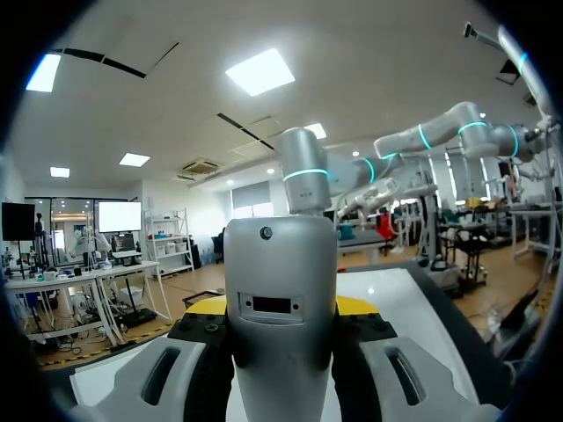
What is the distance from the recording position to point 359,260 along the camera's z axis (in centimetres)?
328.1

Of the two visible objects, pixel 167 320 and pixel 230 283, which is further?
pixel 167 320

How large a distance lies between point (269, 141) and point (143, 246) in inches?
159.41

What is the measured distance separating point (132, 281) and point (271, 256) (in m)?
4.879

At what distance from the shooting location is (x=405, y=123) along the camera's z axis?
108.86 inches

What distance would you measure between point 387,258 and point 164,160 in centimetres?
496.9

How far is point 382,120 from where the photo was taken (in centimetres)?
276.0

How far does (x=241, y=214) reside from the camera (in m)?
5.676

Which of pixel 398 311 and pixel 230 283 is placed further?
pixel 398 311

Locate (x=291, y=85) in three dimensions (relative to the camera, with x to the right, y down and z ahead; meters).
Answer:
(0.073, -1.637, 1.897)

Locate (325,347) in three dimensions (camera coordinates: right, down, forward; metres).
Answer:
(0.019, 0.064, 0.073)

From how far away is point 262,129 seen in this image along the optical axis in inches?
116.13

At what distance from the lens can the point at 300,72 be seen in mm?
1656

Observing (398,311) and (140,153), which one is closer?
(398,311)

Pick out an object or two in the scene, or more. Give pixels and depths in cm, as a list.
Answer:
- probe [281,299]: 7.2 cm

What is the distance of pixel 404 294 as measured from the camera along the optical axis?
40.7 cm

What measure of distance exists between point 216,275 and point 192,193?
270.4 cm

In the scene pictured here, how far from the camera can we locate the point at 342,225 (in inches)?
77.26
